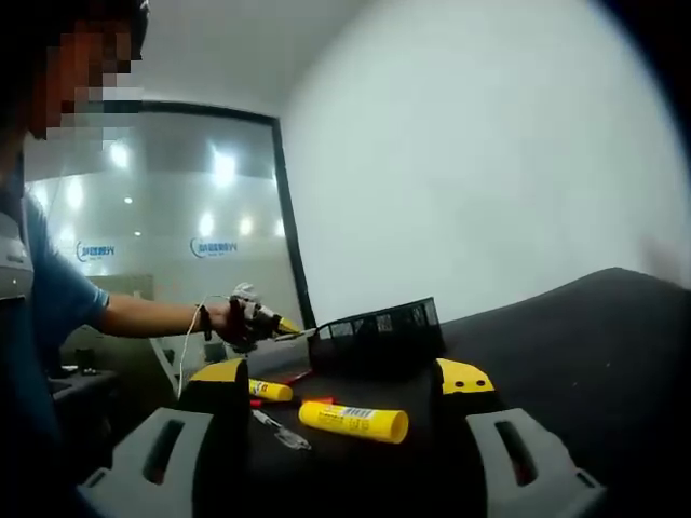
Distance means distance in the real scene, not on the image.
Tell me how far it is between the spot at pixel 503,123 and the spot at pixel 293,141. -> 119.7 cm
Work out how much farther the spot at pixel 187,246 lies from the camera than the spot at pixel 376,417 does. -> 75.1 cm
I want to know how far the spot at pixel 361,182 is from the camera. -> 87.8 cm
